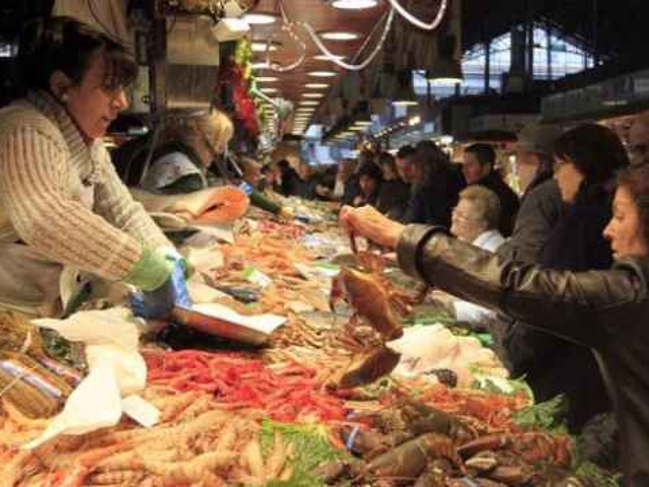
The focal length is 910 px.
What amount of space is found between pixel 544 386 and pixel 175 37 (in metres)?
3.60

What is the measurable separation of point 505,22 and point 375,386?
2666 centimetres

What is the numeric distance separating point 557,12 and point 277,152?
925 centimetres

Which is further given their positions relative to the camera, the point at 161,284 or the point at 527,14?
the point at 527,14

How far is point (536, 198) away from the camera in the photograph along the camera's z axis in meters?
4.66

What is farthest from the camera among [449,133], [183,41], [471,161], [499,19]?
[499,19]

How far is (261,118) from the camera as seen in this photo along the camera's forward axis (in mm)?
12543

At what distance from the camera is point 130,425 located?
2.43m

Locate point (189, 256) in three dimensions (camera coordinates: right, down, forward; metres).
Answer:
(-0.67, 0.06, 4.58)

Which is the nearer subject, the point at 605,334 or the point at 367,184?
the point at 605,334

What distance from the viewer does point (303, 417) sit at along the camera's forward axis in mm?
2623

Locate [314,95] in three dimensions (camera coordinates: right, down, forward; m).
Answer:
(-0.24, -3.57, 21.85)

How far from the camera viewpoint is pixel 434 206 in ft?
29.9

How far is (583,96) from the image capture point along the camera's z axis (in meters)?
14.9

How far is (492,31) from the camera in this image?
94.1 feet

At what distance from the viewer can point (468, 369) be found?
3.45m

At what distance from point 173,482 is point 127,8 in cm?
364

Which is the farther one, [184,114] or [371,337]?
[184,114]

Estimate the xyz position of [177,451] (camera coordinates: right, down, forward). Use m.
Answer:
(-0.37, 0.52, 2.29)

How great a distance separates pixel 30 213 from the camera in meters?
2.68

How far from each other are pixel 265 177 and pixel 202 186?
10118 mm

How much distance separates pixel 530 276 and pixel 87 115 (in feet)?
5.43

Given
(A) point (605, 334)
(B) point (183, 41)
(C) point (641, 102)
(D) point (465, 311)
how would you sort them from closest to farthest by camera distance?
(A) point (605, 334) → (D) point (465, 311) → (B) point (183, 41) → (C) point (641, 102)
